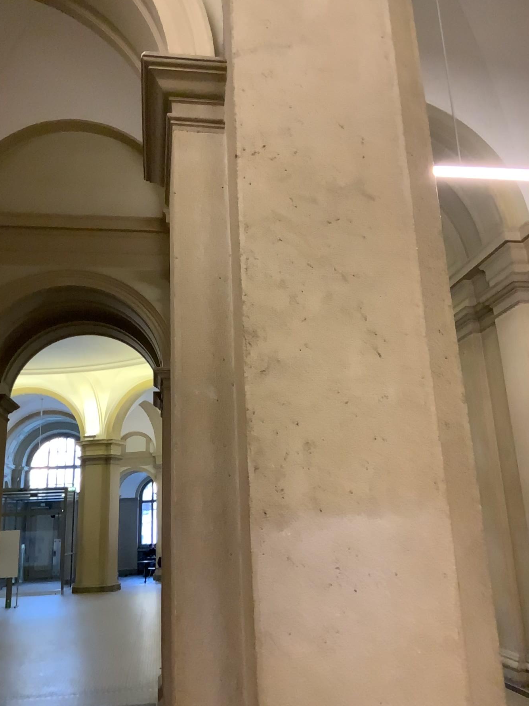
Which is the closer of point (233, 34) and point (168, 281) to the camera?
point (168, 281)

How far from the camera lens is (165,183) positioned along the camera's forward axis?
6.61ft

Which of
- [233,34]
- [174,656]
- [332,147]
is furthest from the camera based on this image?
[233,34]

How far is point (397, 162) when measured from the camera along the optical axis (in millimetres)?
1959

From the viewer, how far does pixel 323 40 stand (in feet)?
6.66

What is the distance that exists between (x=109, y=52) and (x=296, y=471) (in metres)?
2.16

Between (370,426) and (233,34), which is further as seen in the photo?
(233,34)

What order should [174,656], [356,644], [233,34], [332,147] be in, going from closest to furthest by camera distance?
[356,644] → [174,656] → [332,147] → [233,34]

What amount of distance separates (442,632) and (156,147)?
1.63 metres

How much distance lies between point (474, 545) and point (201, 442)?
2.65ft

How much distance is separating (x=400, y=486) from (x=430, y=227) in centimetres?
86

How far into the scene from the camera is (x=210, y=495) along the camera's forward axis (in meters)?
1.79

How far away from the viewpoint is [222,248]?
2005 mm

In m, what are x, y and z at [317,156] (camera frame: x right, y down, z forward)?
(0.16, -0.60, 1.91)

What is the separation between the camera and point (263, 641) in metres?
1.52

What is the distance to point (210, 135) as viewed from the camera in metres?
2.08

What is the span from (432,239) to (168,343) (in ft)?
3.01

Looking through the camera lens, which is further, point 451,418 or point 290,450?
point 451,418

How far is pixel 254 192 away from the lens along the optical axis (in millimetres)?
1855

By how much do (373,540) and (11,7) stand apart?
268 centimetres

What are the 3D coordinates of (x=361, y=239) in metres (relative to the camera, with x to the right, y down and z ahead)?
(0.29, -0.33, 1.86)

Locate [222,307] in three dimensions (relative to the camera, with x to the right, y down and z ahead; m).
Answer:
(-0.13, -0.14, 1.95)

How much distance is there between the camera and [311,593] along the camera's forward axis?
157 cm
